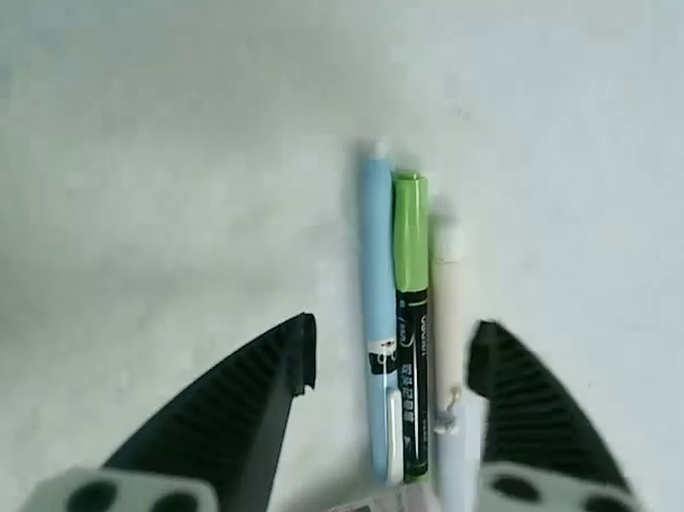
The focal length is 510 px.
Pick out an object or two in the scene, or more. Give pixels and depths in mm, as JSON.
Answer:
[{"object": "blue pen", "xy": [376, 317], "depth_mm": 181}, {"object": "green marker", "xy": [410, 296], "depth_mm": 179}, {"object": "white pen", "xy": [447, 374], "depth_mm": 198}]

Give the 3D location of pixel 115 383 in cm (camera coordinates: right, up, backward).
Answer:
(-8.0, -4.5, -18.0)

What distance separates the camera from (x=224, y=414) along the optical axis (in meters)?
0.10

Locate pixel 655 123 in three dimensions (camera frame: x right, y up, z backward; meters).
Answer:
(0.118, 0.050, -0.192)

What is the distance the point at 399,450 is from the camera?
0.639ft

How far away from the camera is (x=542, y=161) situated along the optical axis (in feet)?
0.62

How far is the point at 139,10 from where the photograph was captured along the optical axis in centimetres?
15.9

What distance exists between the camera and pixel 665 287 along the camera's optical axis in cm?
20.6

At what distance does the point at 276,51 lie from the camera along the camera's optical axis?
0.548 feet

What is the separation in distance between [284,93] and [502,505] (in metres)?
0.14

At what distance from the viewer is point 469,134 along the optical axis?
0.18 m

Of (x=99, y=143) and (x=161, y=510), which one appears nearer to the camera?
(x=161, y=510)

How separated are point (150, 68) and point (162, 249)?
0.191ft

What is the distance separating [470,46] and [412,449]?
0.487ft

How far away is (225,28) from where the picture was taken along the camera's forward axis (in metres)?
0.16

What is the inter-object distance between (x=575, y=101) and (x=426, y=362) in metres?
0.11

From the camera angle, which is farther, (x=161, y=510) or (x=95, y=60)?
(x=95, y=60)
